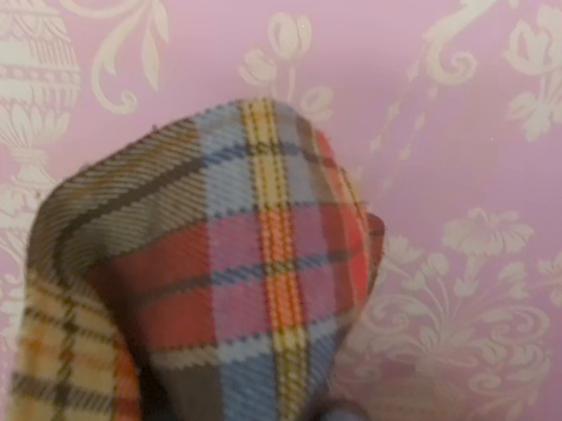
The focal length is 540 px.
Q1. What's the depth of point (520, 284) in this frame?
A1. 369 mm

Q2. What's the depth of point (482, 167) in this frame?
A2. 306 mm

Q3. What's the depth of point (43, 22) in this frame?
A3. 258 mm

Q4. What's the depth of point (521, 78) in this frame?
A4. 269 mm

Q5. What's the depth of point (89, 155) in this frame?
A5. 314 mm

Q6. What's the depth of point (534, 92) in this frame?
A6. 274 mm

